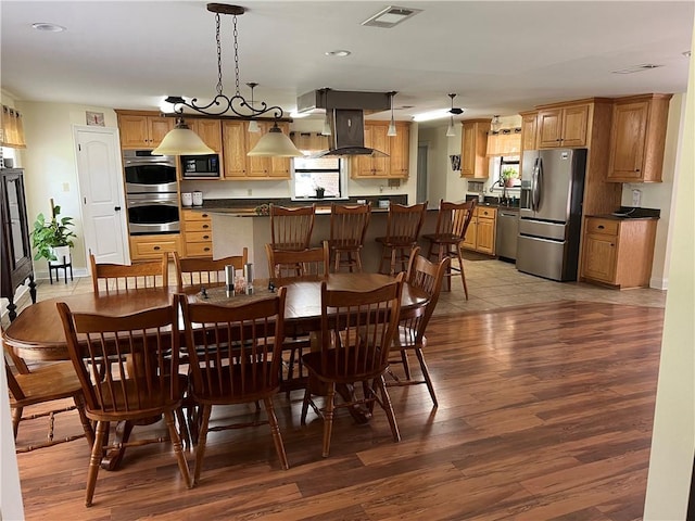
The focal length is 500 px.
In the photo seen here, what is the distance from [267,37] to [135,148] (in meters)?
4.76

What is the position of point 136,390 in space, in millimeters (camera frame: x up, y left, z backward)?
(-624, 1016, -2416)

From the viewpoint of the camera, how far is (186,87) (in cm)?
525

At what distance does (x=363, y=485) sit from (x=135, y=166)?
6.34 meters

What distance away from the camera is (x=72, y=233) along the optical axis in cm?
675

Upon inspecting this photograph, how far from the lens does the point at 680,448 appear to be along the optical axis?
0.89 metres

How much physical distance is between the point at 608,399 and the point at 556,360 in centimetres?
69

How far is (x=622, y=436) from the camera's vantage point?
2.80 meters

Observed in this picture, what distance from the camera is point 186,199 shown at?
7.84 meters

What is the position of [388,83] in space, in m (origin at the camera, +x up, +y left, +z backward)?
(1.80, -0.41, -5.10)

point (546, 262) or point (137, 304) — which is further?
point (546, 262)

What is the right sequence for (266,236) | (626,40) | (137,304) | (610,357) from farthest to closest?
(266,236)
(610,357)
(626,40)
(137,304)

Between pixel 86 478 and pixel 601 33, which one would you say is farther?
pixel 601 33

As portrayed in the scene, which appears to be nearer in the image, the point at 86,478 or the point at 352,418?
the point at 86,478

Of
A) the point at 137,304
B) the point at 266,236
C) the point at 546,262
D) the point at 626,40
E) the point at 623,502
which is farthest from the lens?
the point at 546,262

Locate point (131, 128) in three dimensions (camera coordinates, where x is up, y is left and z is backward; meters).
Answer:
(1.90, 3.11, -7.24)

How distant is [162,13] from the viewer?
108 inches

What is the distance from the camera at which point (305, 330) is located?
263 centimetres

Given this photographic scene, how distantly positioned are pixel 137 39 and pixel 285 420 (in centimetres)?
262

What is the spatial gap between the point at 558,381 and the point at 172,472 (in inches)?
102

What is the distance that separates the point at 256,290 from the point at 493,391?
1715mm

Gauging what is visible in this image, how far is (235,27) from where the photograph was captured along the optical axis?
120 inches

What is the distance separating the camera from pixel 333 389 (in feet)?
8.71
